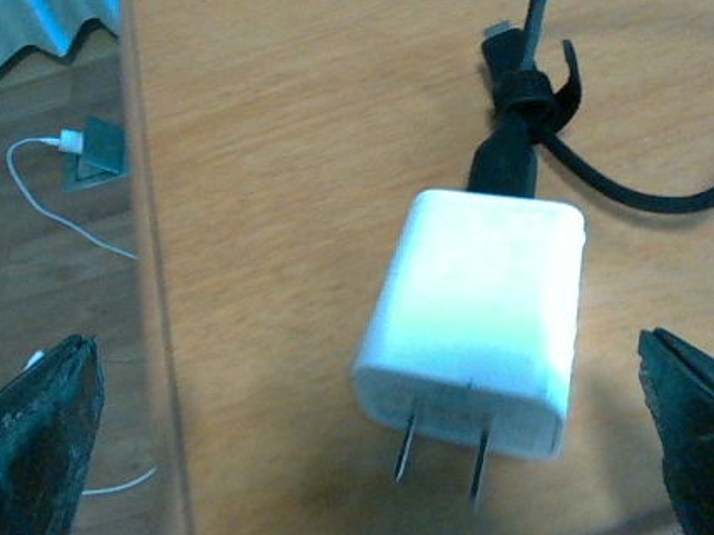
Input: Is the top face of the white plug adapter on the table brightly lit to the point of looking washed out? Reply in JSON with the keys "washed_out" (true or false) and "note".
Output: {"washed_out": true, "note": "The top face is so bright that it shows almost no surface detail."}
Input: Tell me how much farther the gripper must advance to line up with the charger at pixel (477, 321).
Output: 2.0 cm
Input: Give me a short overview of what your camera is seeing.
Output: A white power adapter with two metal prongs lies on a wood-grain tabletop, with a black cable bundled by a strap behind it. My dark gripper fingers show at the left and right edges. Past the table's left edge, the floor is visible with a white cable plugged in at a floor outlet and part of a wavy curtain.
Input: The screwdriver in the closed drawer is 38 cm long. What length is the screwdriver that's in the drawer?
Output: The screwdriver in the drawer is 38 cm long.
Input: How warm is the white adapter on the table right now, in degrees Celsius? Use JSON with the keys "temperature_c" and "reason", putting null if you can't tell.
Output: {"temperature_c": null, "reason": "I can't tell the adapter's temperature from a photo."}
